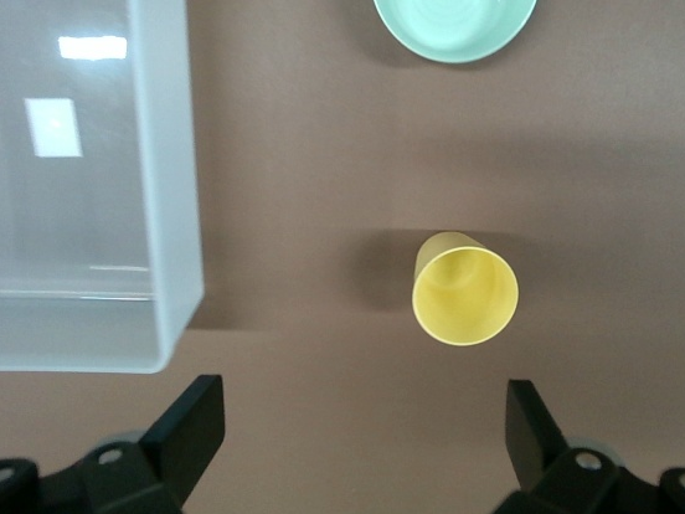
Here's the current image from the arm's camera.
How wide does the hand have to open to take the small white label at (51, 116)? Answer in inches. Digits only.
1.4
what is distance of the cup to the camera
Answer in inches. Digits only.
16.1
